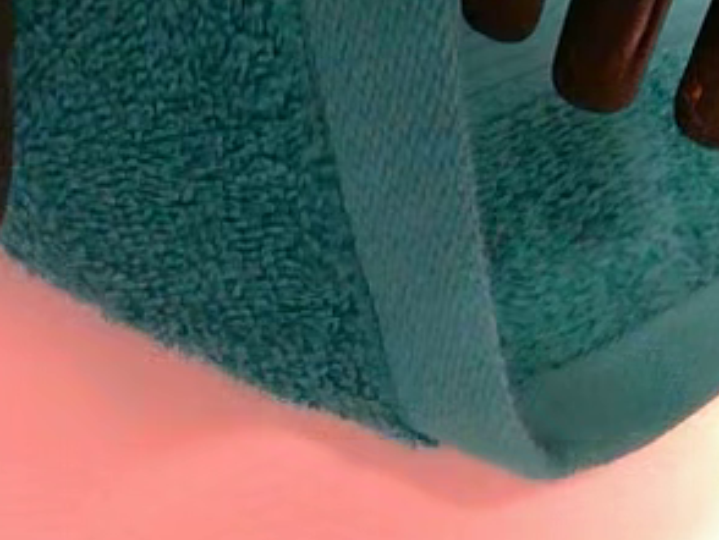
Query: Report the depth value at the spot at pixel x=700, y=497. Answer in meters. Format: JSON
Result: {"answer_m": 0.187}
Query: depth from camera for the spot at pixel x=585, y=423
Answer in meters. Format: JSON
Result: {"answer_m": 0.173}
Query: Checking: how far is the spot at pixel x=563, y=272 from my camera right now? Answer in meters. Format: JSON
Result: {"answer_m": 0.179}
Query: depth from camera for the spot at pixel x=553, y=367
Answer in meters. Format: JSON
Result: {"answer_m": 0.173}
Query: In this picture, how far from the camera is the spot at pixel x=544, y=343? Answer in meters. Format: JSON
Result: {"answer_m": 0.173}
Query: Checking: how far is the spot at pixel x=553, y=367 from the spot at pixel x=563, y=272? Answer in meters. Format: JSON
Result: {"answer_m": 0.018}
